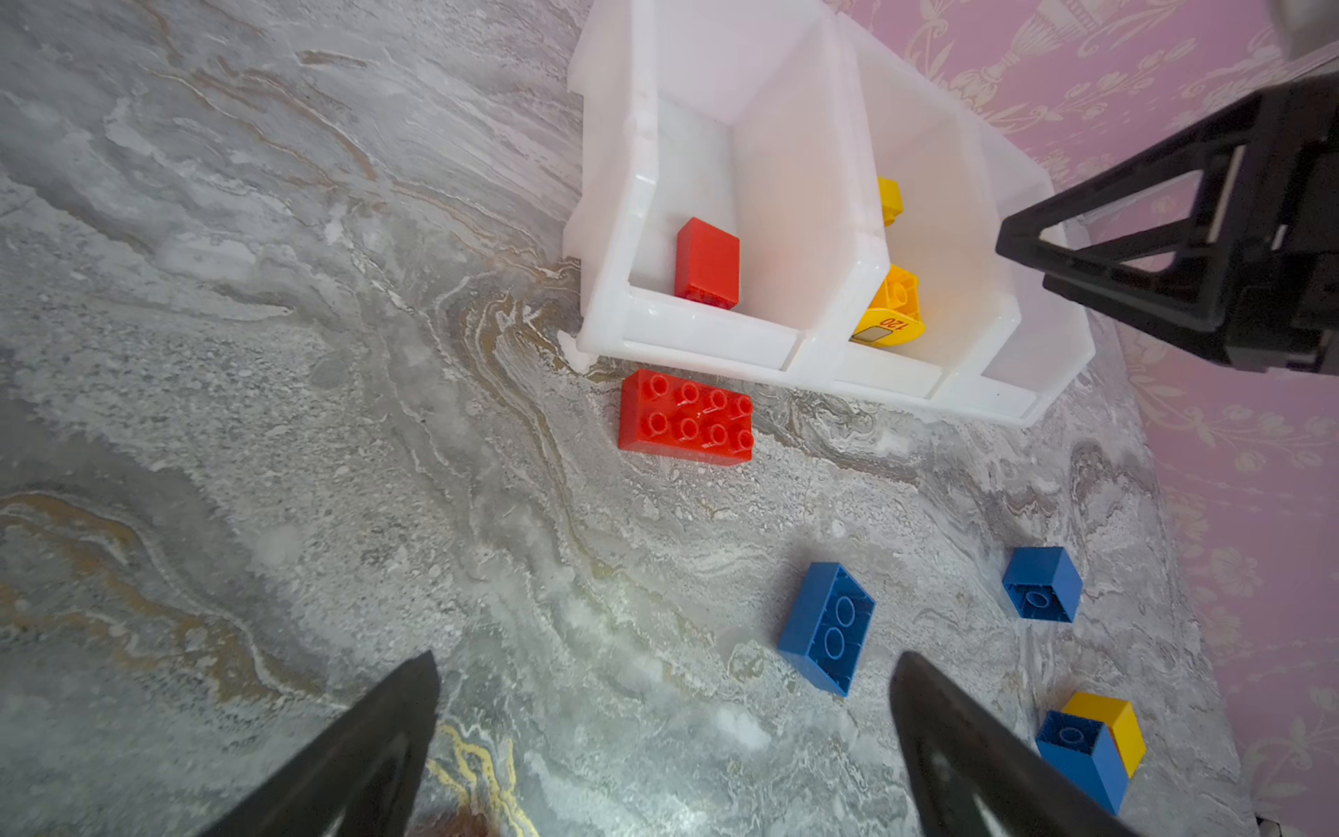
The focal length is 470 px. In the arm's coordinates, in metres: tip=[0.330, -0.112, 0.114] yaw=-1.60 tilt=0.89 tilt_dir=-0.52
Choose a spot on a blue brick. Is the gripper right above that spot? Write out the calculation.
Blue brick: pixel (834, 605)
Where the gripper would land: (523, 626)
Offset right in the image ≈ 0.146 m
Offset up in the image ≈ 0.002 m
Image right, in the arm's axes = (cos(yaw), sin(yaw)) = (cos(-1.60), sin(-1.60)) = (-0.029, -1.000)
Image up, in the arm's axes = (-sin(yaw), cos(yaw)) = (1.000, -0.029)
Move = offset right * image right + offset up * image up = 0.146 * (-0.029, -1.000) + 0.002 * (1.000, -0.029) = (-0.002, -0.146) m
Goal = tip + move = (0.330, -0.112) + (-0.002, -0.146) = (0.328, -0.258) m
Distance to move = sqrt((-0.002)^2 + (-0.146)^2) = 0.146 m
Lined up (within 0.02 m)? 0.146 >= 0.02, so no
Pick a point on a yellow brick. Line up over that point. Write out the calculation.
Yellow brick: pixel (1095, 707)
Where the gripper would land: (523, 626)
Offset right in the image ≈ 0.412 m
Offset up in the image ≈ -0.076 m
Image right, in the arm's axes = (cos(yaw), sin(yaw)) = (cos(-1.60), sin(-1.60)) = (-0.029, -1.000)
Image up, in the arm's axes = (-sin(yaw), cos(yaw)) = (1.000, -0.029)
Move = offset right * image right + offset up * image up = 0.412 * (-0.029, -1.000) + (-0.076) * (1.000, -0.029) = (-0.088, -0.410) m
Goal = tip + move = (0.330, -0.112) + (-0.088, -0.410) = (0.242, -0.522) m
Distance to move = sqrt((-0.088)^2 + (-0.410)^2) = 0.419 m
Lined up to begin with (within 0.02 m)? 0.419 >= 0.02, so no
